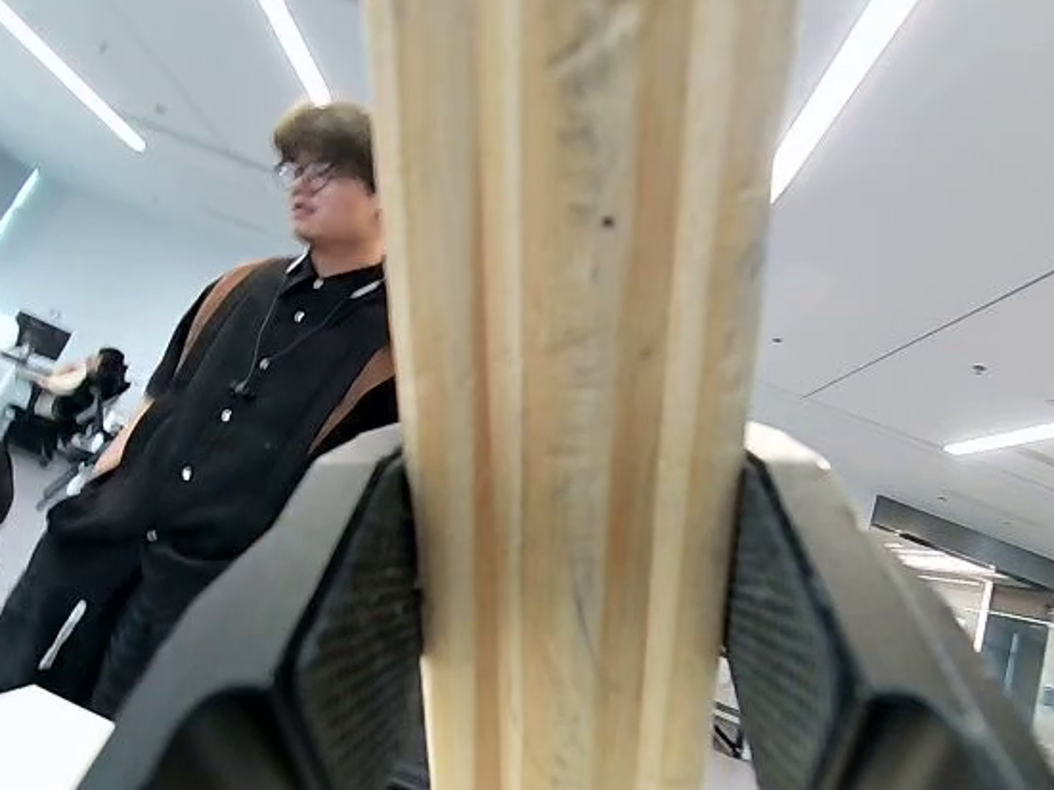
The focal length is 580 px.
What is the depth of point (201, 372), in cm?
94.7
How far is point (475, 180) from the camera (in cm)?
6.8
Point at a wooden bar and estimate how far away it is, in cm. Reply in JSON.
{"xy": [580, 52], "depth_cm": 6.2}
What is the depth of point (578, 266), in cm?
6.7
